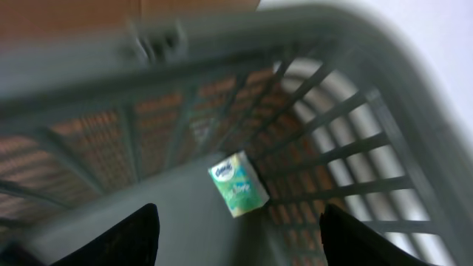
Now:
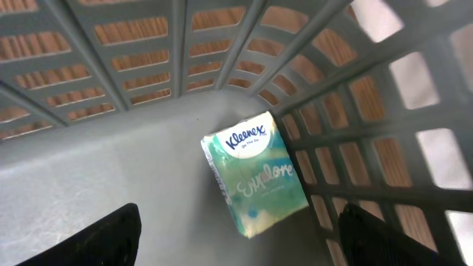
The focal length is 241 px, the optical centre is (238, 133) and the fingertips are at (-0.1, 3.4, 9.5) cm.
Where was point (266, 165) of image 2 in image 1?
[234, 185]
